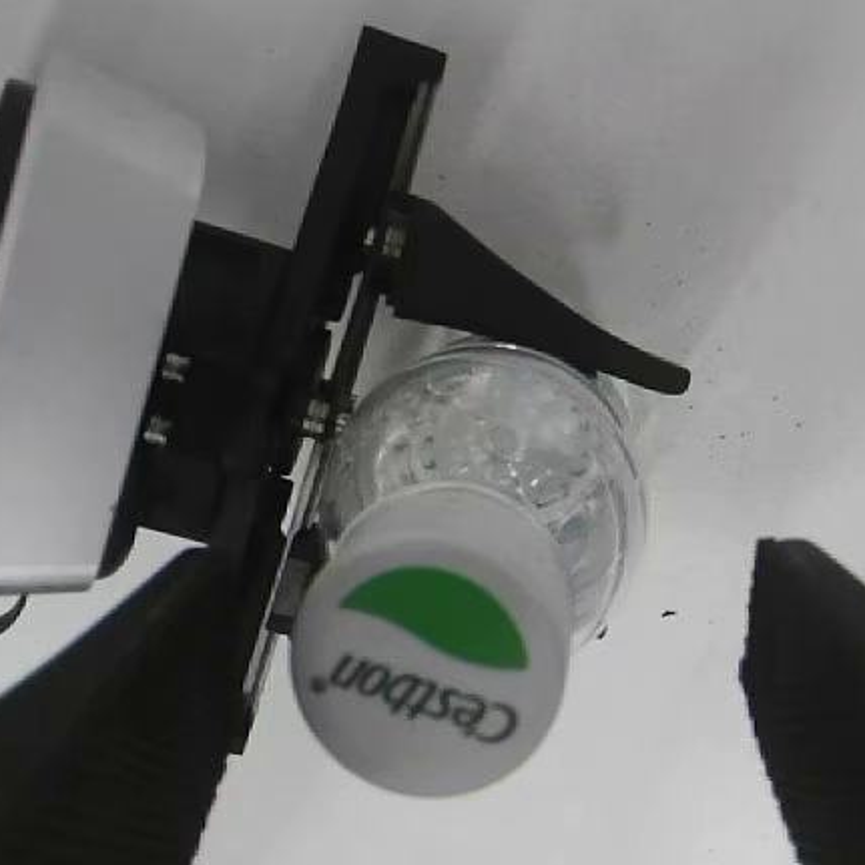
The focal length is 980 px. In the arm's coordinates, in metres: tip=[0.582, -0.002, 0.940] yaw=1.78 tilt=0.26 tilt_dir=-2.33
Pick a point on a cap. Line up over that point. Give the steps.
Cap: pixel (430, 647)
Spot straight below the gripper: (494, 617)
Offset right in the picture ≈ -0.006 m
Offset up in the picture ≈ 0.002 m
Picture right, in the arm's axes = (cos(yaw), sin(yaw)) = (cos(1.78), sin(1.78)) = (-0.208, 0.978)
Picture up, in the arm's axes = (-sin(yaw), cos(yaw)) = (-0.978, -0.208)
Move = offset right × picture right + offset up × picture up = -0.006 × (-0.208, 0.978) + 0.002 × (-0.978, -0.208) = (-0.001, -0.006) m
New position = tip + move = (0.582, -0.002) + (-0.001, -0.006) = (0.581, -0.008) m
Length of the move = √((-0.001)² + (-0.006)²) = 0.006 m
Already lined up (within 0.02 m)? 0.006 < 0.02, so yes
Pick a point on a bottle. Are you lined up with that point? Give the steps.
Bottle: pixel (484, 512)
Spot straight below the gripper: (494, 617)
Offset right in the picture ≈ -0.001 m
Offset up in the picture ≈ 0.015 m
Picture right, in the arm's axes = (cos(yaw), sin(yaw)) = (cos(1.78), sin(1.78)) = (-0.208, 0.978)
Picture up, in the arm's axes = (-sin(yaw), cos(yaw)) = (-0.978, -0.208)
Move = offset right × picture right + offset up × picture up = -0.001 × (-0.208, 0.978) + 0.015 × (-0.978, -0.208) = (-0.014, -0.004) m
New position = tip + move = (0.582, -0.002) + (-0.014, -0.004) = (0.568, -0.006) m
Length of the move = √((-0.014)² + (-0.004)²) = 0.015 m
Lined up (within 0.02 m)? 0.015 < 0.02, so yes
